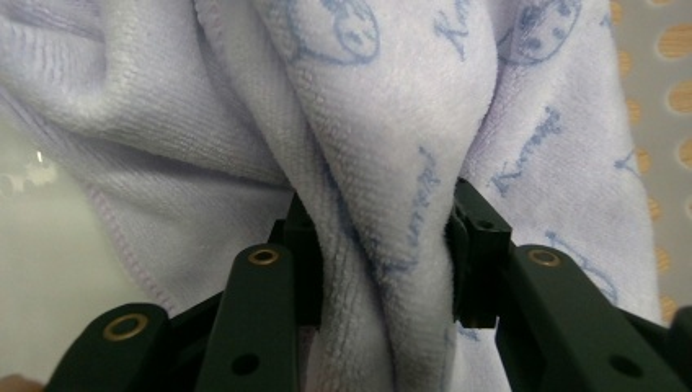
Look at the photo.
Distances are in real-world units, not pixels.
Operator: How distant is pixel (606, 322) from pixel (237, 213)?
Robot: 9 centimetres
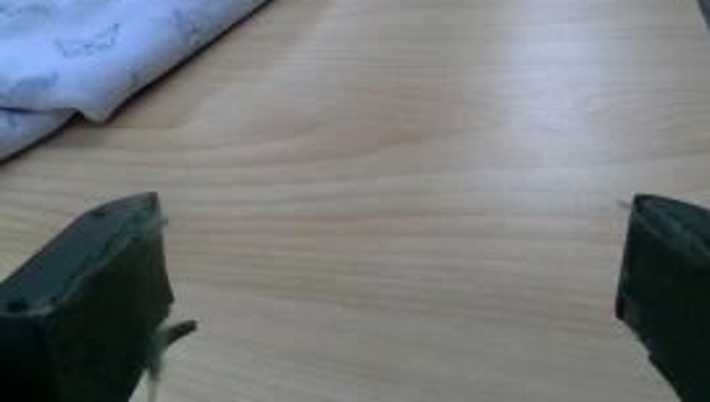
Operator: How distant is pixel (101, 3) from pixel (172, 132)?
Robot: 8 centimetres
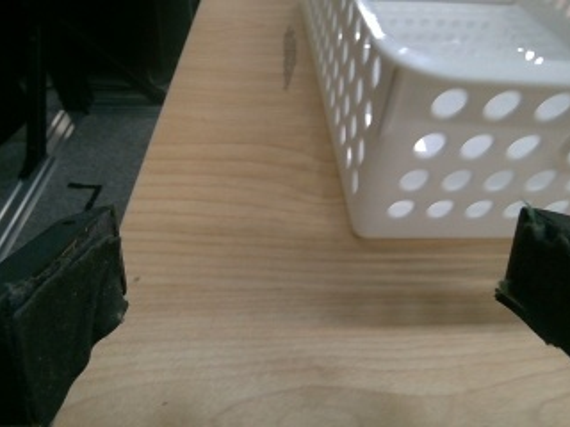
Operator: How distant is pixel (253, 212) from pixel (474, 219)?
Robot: 9 centimetres
